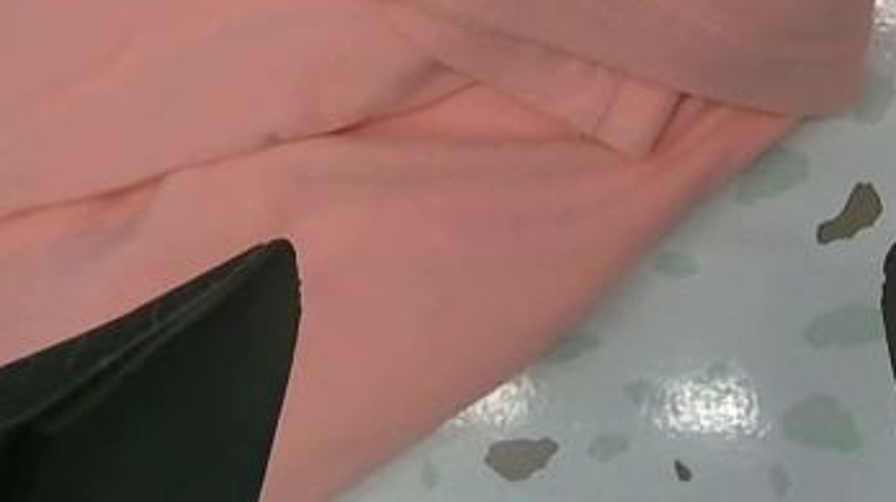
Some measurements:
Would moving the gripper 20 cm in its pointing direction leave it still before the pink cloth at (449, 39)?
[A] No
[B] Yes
A
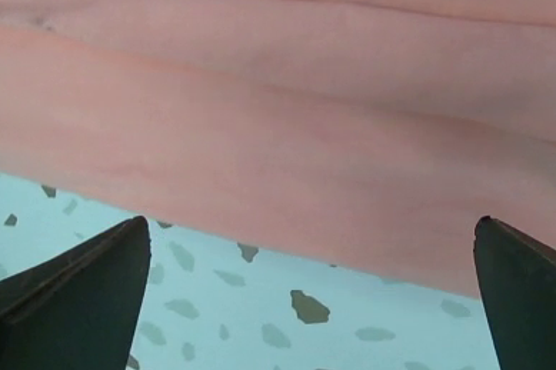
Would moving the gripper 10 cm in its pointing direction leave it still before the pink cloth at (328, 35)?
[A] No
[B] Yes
A
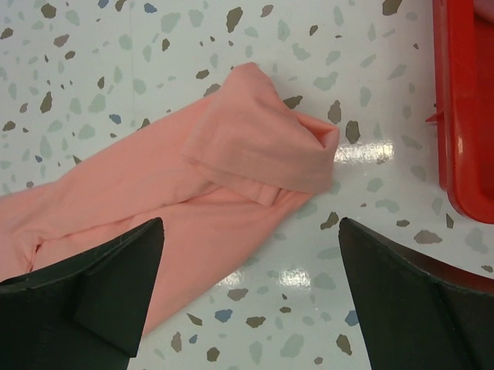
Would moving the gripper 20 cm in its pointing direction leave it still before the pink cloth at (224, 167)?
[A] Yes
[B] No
B
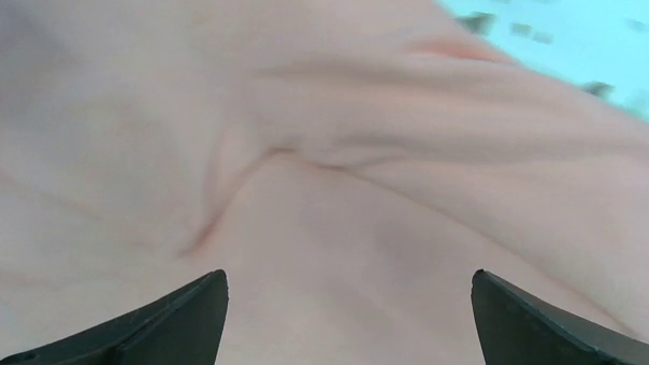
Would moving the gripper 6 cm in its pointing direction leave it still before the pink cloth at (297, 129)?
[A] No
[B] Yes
B
